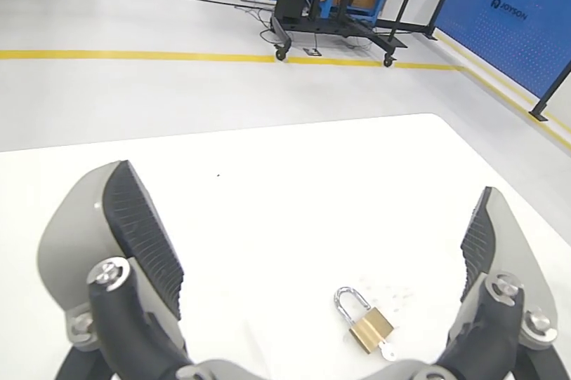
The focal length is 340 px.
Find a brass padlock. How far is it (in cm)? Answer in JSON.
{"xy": [371, 331], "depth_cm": 38.7}
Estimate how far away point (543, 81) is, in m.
2.978
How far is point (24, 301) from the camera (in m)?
0.305
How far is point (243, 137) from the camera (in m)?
0.562
